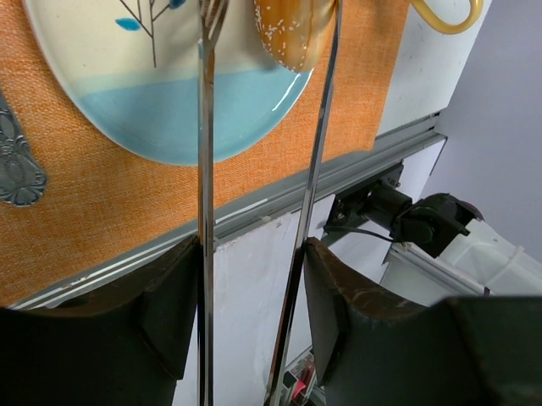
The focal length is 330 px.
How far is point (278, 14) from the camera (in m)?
0.193
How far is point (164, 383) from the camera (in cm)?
9.4
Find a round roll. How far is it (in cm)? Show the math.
Location: (294, 27)
Edges: (260, 35), (329, 35)
Size in pixels = 329 − 260 = 69 px
Real size ≈ 4.3 cm
Distance from the camera = focal length × real size ÷ size in pixels = 330 × 4.3 ÷ 69 = 20.6 cm
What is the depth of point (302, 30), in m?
0.196
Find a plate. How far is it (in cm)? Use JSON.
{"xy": [121, 57], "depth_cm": 17.5}
